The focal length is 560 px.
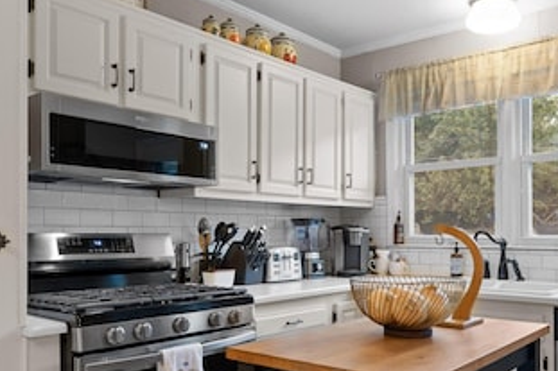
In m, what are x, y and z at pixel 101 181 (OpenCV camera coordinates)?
(-0.82, -0.01, 2.72)

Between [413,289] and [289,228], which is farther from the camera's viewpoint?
[289,228]

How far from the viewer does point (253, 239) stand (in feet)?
10.4

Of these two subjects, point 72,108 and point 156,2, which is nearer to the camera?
point 72,108

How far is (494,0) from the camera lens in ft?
9.26

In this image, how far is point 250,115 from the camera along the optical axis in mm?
3149

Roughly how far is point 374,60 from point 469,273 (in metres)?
1.67

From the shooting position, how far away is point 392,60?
3.98 m

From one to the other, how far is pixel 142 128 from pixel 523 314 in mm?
1982

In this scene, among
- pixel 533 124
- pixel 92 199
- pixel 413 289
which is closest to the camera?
pixel 413 289

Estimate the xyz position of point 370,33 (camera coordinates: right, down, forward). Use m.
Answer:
(0.64, -1.03, 3.91)

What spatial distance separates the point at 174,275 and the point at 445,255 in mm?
1759

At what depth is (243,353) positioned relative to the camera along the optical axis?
52.6 inches

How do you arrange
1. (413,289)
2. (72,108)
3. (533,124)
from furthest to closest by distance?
1. (533,124)
2. (72,108)
3. (413,289)

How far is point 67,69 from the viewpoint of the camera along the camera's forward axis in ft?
8.02

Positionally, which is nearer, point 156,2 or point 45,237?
point 45,237

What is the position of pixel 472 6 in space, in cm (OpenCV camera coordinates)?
(101, -92, 291)

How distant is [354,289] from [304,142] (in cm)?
204

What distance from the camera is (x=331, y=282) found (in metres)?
3.31

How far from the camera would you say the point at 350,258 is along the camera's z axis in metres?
3.82

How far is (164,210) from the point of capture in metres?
3.08

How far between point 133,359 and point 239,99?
1.56 meters

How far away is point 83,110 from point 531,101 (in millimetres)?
2567
